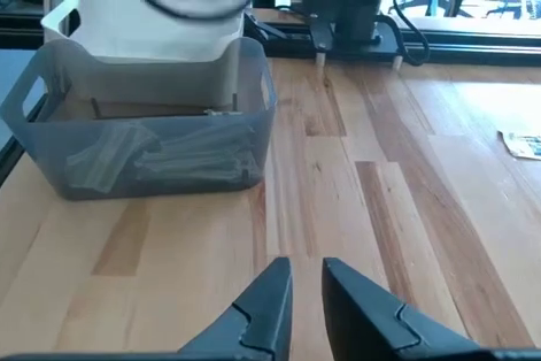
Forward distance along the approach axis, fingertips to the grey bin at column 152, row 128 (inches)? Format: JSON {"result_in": 6.9}
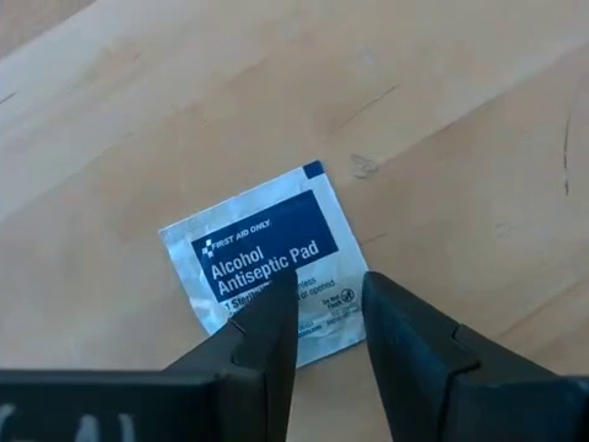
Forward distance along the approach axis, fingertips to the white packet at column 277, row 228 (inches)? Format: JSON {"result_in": 0.8}
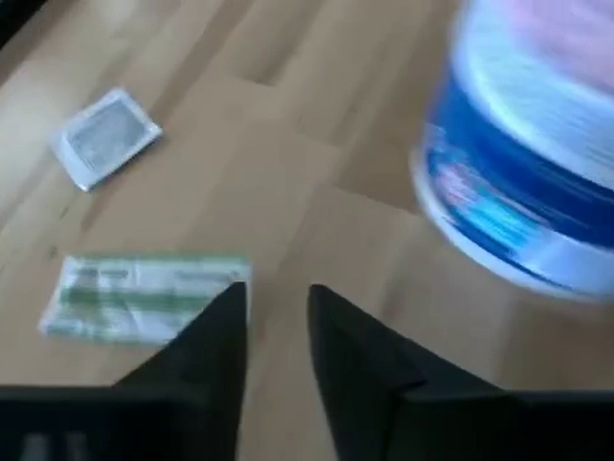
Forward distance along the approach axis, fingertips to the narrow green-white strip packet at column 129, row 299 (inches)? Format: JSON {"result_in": 2.9}
